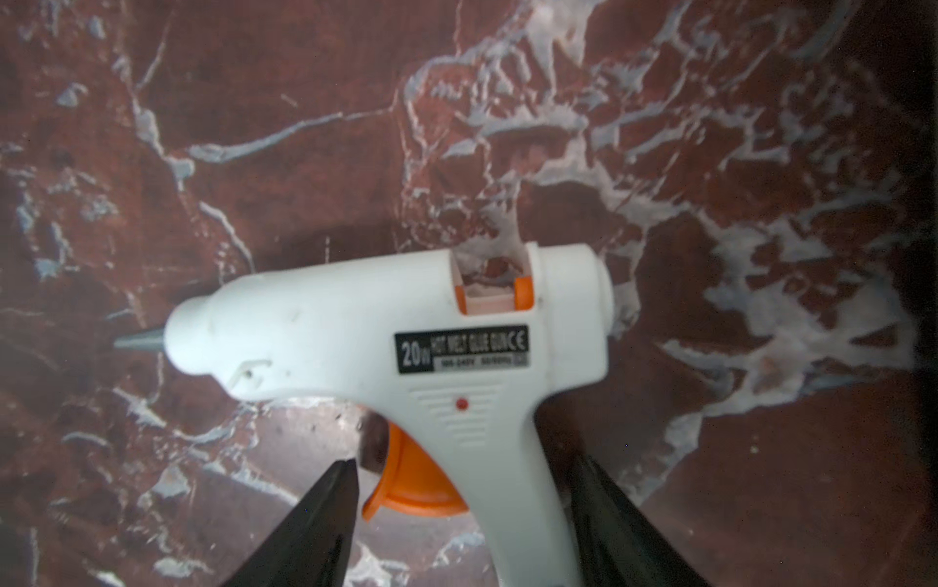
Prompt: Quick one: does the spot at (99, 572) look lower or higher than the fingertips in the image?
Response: lower

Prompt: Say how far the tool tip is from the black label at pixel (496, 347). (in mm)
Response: about 47 millimeters

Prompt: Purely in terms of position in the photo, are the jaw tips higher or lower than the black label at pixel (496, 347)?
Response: lower

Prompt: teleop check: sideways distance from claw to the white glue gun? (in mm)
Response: left 19 millimeters

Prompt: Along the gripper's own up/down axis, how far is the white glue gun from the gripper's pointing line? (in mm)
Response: up 47 millimeters

